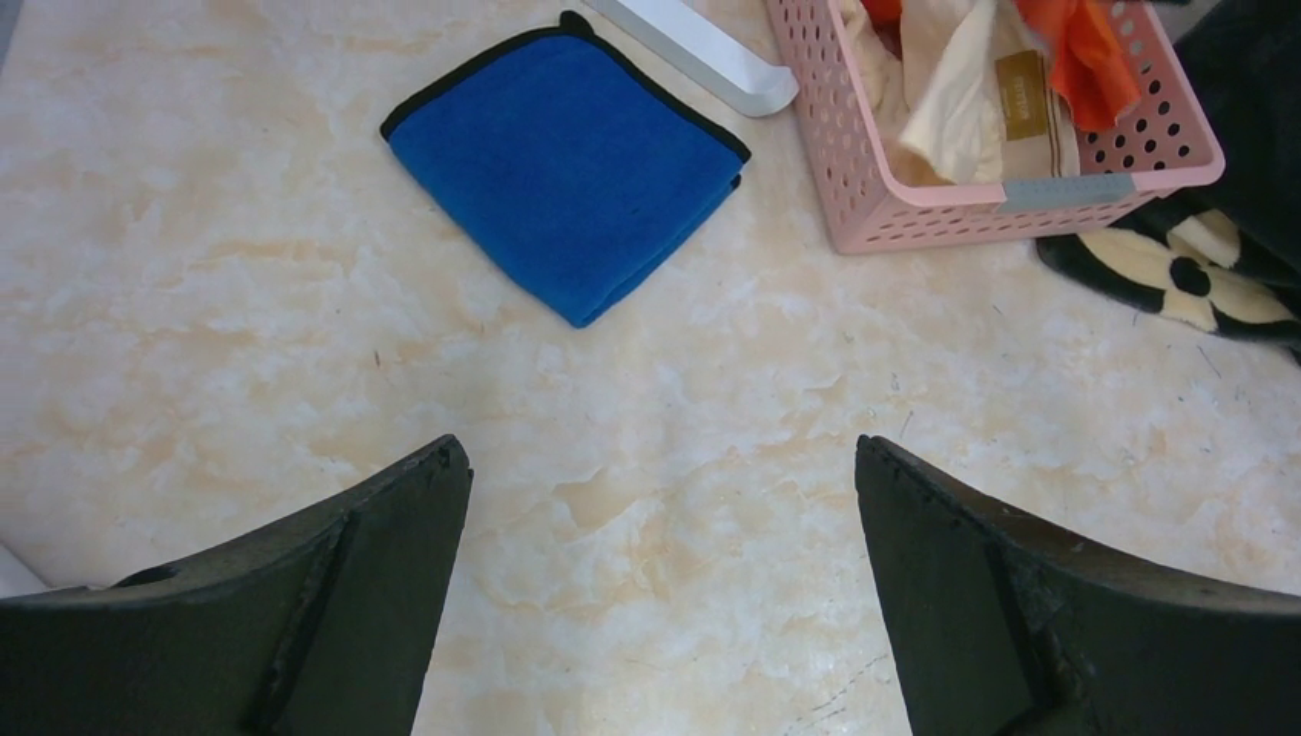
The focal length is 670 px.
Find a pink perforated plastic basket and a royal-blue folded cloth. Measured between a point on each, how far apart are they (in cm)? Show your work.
Pink perforated plastic basket: pixel (921, 216), depth ≈ 35.2 cm
Royal-blue folded cloth: pixel (568, 160), depth ≈ 37.7 cm
Difference across the image ≈ 19.5 cm
Depth difference = 37.7 − 35.2 = 2.5 cm
Total distance = √(difference across the image² + depth difference²) = √(19.5² + 2.5²) = 19.7 cm
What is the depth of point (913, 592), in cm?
11.4
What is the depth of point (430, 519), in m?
0.124
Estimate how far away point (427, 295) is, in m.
0.358
